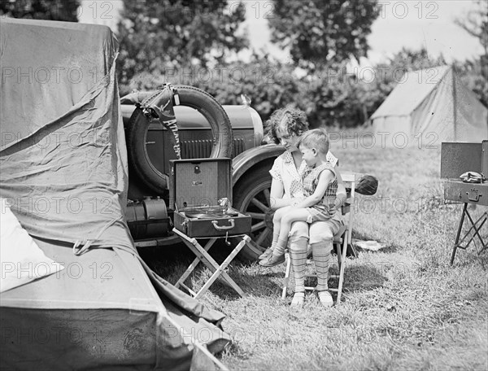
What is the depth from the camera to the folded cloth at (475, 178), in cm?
549.6
